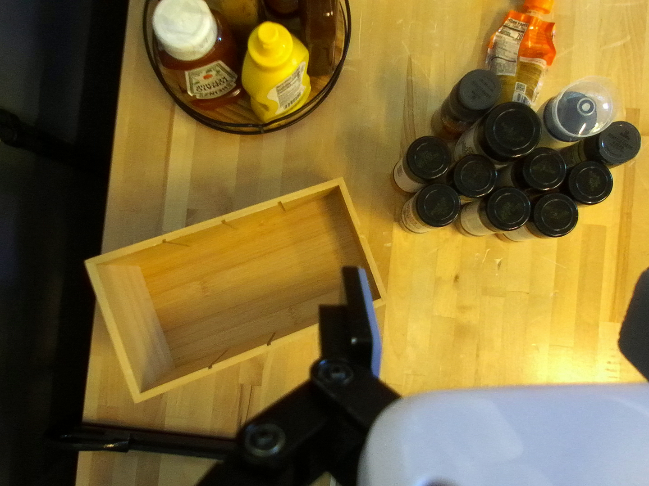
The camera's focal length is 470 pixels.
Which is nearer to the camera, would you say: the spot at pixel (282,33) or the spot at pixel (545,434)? spot at pixel (545,434)
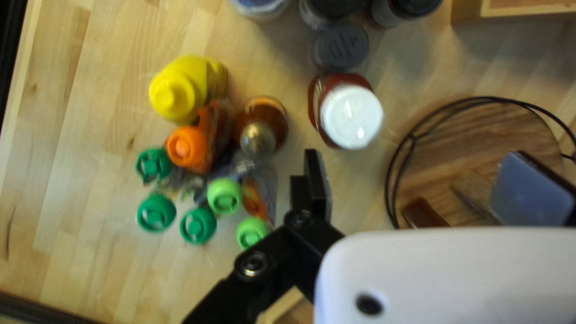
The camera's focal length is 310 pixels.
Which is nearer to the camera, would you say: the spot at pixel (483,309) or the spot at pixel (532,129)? spot at pixel (483,309)
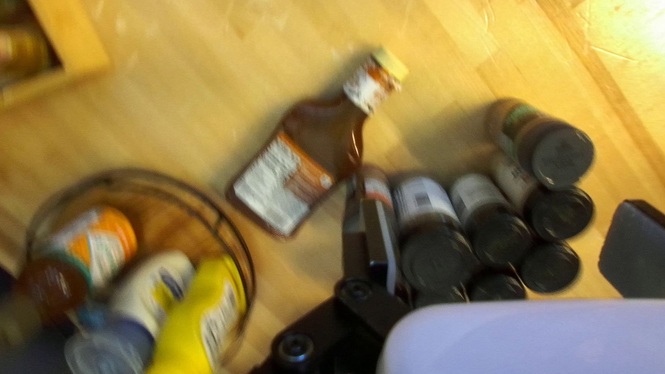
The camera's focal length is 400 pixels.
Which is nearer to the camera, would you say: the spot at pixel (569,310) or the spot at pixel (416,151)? spot at pixel (569,310)
